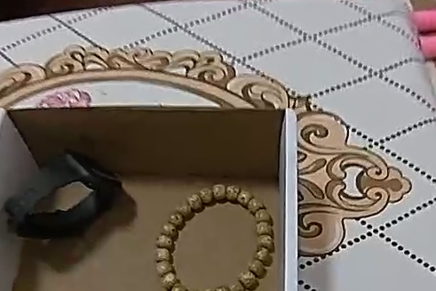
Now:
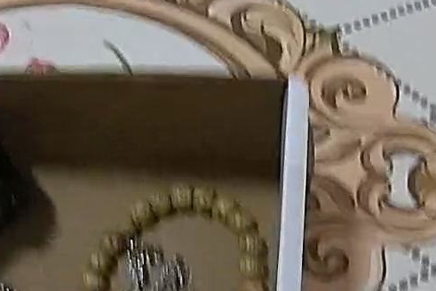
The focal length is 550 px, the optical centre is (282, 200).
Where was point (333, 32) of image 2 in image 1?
[306, 98]
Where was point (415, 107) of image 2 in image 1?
[358, 139]
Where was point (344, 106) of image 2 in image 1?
[315, 141]
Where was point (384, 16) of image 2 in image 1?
[338, 87]
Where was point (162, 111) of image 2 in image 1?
[214, 133]
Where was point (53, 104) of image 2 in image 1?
[149, 129]
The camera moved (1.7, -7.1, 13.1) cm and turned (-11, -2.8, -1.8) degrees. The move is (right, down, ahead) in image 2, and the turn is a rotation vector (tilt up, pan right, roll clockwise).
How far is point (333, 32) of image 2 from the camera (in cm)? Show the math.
In image 1: (306, 98)
Lens distortion: too large to triangulate
Estimated depth ≈ 24.2 cm
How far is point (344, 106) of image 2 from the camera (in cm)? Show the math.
In image 1: (315, 141)
Lens distortion: small
With the camera's turn undone = (315, 141) rotated by (11, 2.8, 1.8) degrees = (348, 32)
Parallax in y = 32 - 106 = -74 px
Pixels from centre = 32 - 200 = -168 px
Depth = (focal length · move down - pixels from centre · move ahead) / parallax = (550 · (-7.1) - (-168) · 13.1) / (-74) = (-3905 - (-2200.8)) / (-74) = -1704.2 / (-74) = 23.0 cm
